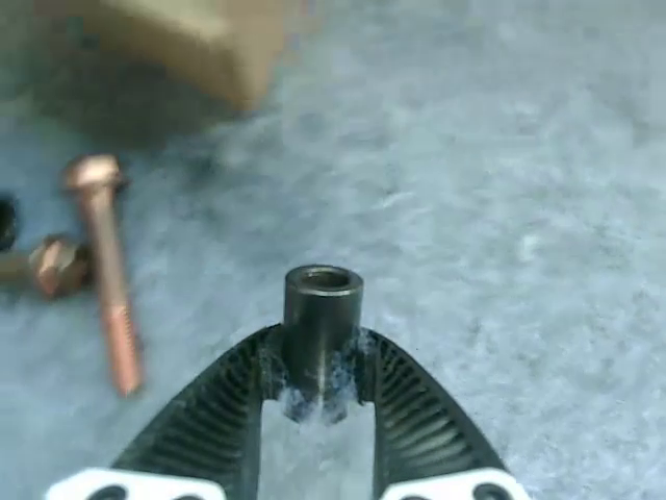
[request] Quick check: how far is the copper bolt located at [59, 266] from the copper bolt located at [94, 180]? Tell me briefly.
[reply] ~29 mm
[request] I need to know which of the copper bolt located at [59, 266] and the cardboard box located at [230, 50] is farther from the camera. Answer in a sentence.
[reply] The copper bolt, it's more distant.
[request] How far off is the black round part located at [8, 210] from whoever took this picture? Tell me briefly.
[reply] Depth: 150 mm.
